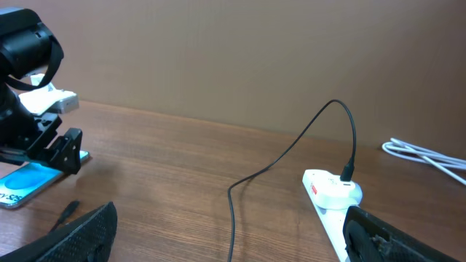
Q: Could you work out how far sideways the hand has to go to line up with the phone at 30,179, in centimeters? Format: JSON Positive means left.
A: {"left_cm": 30.5}
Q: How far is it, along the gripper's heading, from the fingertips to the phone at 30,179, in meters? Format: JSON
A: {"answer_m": 0.217}
